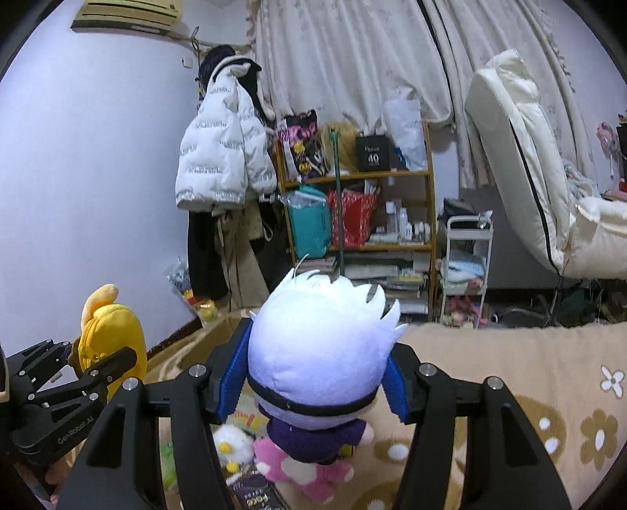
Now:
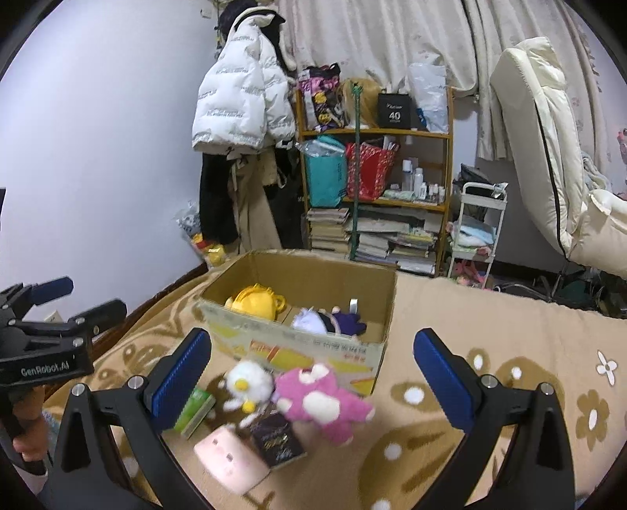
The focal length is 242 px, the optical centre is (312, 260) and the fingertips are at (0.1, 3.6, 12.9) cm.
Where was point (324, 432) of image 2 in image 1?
[304, 491]
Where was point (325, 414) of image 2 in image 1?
[304, 475]
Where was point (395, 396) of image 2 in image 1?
[378, 454]
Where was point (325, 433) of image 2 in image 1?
[305, 492]
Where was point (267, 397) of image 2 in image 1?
[249, 459]
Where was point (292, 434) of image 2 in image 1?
[273, 493]
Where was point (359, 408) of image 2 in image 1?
[337, 469]
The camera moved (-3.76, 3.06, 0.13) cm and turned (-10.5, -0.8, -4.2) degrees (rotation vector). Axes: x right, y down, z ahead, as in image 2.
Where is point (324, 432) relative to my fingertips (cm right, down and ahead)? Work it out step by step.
In image 1: (304, 491)
Lens distortion: too large to triangulate
Depth ≈ 22.3 cm
Right of the camera ≈ 1.4 cm
Down from the camera ≈ 19.3 cm
Offset = (right, down, depth) - fingertips = (1.4, 19.3, 22.3) - (0.1, 3.6, 12.9) = (1.3, 15.7, 9.4) cm
Would closing now pinch that exact spot? no
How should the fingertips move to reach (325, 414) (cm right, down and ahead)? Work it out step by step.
In image 1: (304, 475)
Lens distortion: too large to triangulate
Depth ≈ 22.9 cm
Right of the camera ≈ 1.5 cm
Down from the camera ≈ 17.0 cm
Offset = (right, down, depth) - fingertips = (1.5, 17.0, 22.9) - (0.1, 3.6, 12.9) = (1.4, 13.4, 10.0) cm
Would closing now pinch that exact spot? no
